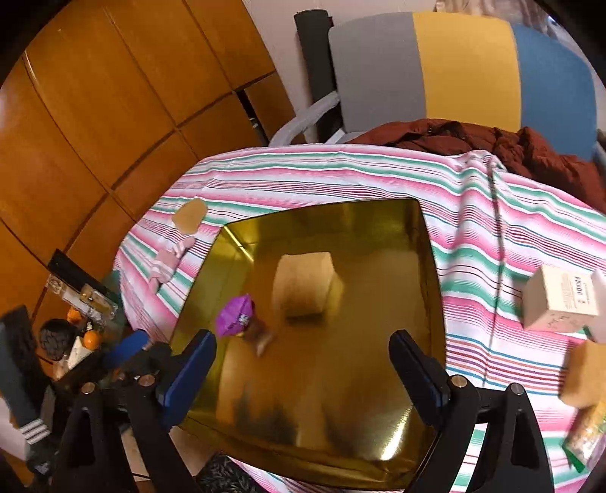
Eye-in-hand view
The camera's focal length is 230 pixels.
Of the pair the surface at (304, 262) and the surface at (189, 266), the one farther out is the surface at (189, 266).
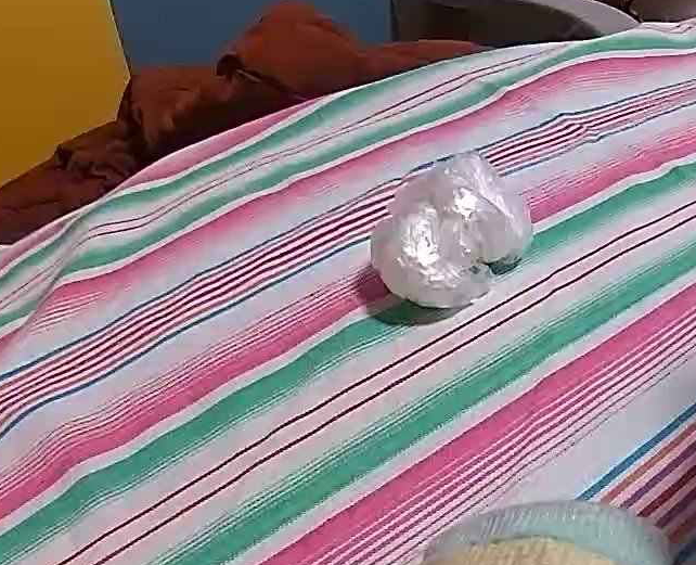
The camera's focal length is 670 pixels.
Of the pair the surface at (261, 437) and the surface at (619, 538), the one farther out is the surface at (261, 437).
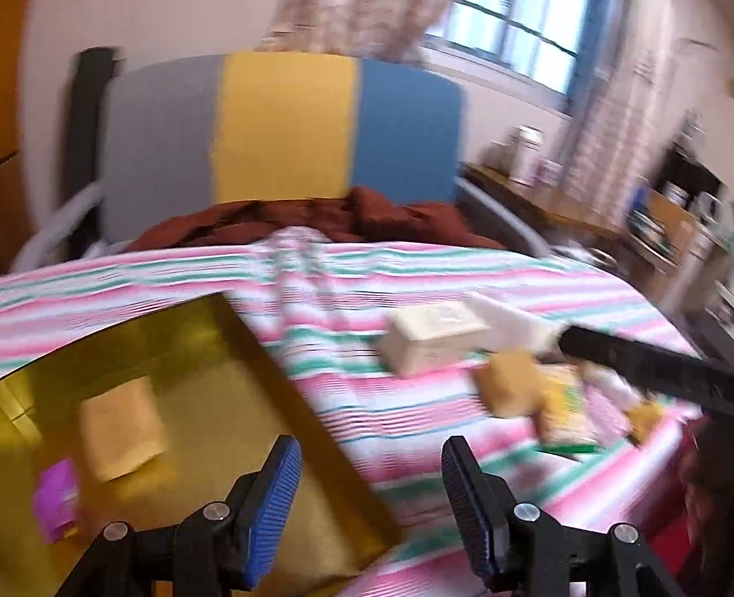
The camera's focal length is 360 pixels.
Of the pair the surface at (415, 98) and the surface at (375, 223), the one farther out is the surface at (415, 98).
